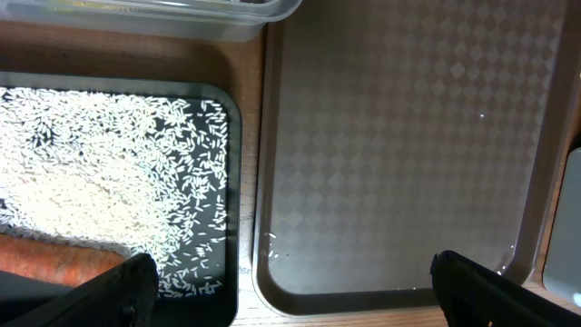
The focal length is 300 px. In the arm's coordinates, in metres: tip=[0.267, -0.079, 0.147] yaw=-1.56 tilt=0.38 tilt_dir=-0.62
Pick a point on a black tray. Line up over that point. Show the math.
Black tray: at (209, 310)
Spot straight below the gripper: (249, 176)
Offset right in the picture ~ -0.036 m
Offset up in the picture ~ -0.113 m
Picture right, in the arm's axes = (cos(yaw), sin(yaw)) = (cos(-1.56), sin(-1.56)) = (0.011, -1.000)
Picture up, in the arm's axes = (-sin(yaw), cos(yaw)) = (1.000, 0.011)
Move = offset right * picture right + offset up * picture up = -0.036 * (0.011, -1.000) + (-0.113) * (1.000, 0.011) = (-0.113, 0.035) m
New position = tip + move = (0.267, -0.079) + (-0.113, 0.035) = (0.154, -0.044) m
Distance to move = sqrt((-0.113)**2 + 0.035**2) = 0.118 m
Lined up already (within 0.02 m)? 0.118 >= 0.02, so no
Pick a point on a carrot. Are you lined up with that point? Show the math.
Carrot: at (55, 263)
Spot straight below the gripper: (249, 176)
Offset right in the picture ~ -0.139 m
Offset up in the picture ~ -0.055 m
Picture right, in the arm's axes = (cos(yaw), sin(yaw)) = (cos(-1.56), sin(-1.56)) = (0.011, -1.000)
Picture up, in the arm's axes = (-sin(yaw), cos(yaw)) = (1.000, 0.011)
Move = offset right * picture right + offset up * picture up = -0.139 * (0.011, -1.000) + (-0.055) * (1.000, 0.011) = (-0.057, 0.138) m
New position = tip + move = (0.267, -0.079) + (-0.057, 0.138) = (0.210, 0.059) m
Distance to move = sqrt((-0.057)**2 + 0.138**2) = 0.149 m
Lined up (within 0.02 m)? 0.149 >= 0.02, so no
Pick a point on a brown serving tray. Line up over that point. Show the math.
Brown serving tray: at (420, 89)
Spot straight below the gripper: (249, 176)
Offset right in the picture ~ 0.154 m
Offset up in the picture ~ 0.074 m
Picture right, in the arm's axes = (cos(yaw), sin(yaw)) = (cos(-1.56), sin(-1.56)) = (0.011, -1.000)
Picture up, in the arm's axes = (-sin(yaw), cos(yaw)) = (1.000, 0.011)
Move = offset right * picture right + offset up * picture up = 0.154 * (0.011, -1.000) + 0.074 * (1.000, 0.011) = (0.076, -0.153) m
New position = tip + move = (0.267, -0.079) + (0.076, -0.153) = (0.343, -0.232) m
Distance to move = sqrt(0.076**2 + (-0.153)**2) = 0.171 m
Lined up already (within 0.02 m)? 0.171 >= 0.02, so no
